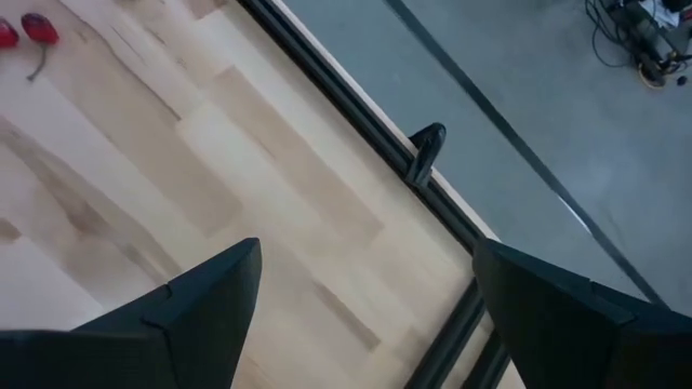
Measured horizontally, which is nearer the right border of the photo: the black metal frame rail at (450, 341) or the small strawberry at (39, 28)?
the black metal frame rail
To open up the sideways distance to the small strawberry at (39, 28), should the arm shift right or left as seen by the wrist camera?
right
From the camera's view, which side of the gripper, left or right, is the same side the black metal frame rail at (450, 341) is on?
right
